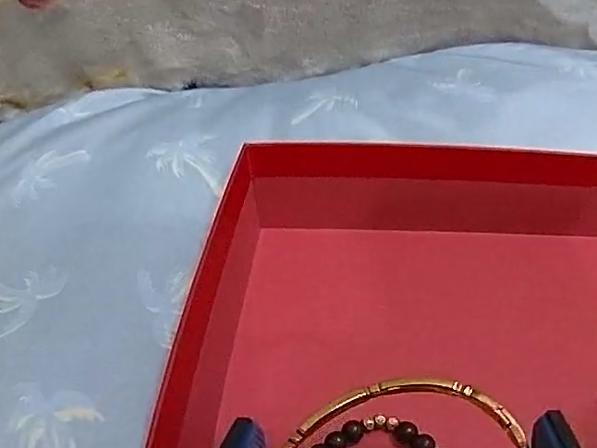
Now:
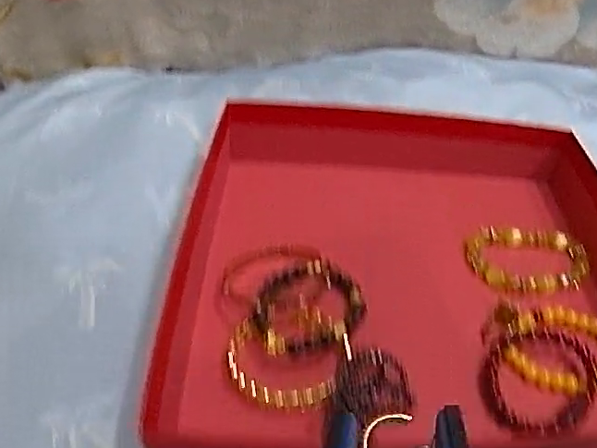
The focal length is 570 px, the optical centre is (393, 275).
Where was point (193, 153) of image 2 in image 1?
[206, 219]
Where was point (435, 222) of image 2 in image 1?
[562, 321]
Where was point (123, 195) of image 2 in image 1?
[107, 290]
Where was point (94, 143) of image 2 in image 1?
[77, 206]
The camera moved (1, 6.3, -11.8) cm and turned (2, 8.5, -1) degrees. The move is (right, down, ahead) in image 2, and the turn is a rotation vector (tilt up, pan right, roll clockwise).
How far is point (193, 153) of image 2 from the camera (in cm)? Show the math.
In image 1: (206, 219)
Lens distortion: too large to triangulate
Estimated depth ≈ 37.2 cm
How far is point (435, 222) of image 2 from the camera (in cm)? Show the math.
In image 1: (562, 321)
Lens distortion: small
Corrected for the turn = (562, 321) rotated by (-2, -8.5, 1) degrees = (473, 341)
Parallax in y = 341 − 222 = 119 px
Pixels from centre = 341 − 275 = 66 px
Depth = (focal length × move down − pixels from centre × move ahead) ÷ parallax = (570 × 6.3 − 66 × (-11.8)) ÷ 119 = (3591 − (-778.8)) ÷ 119 = 4369.8 ÷ 119 = 36.7 cm
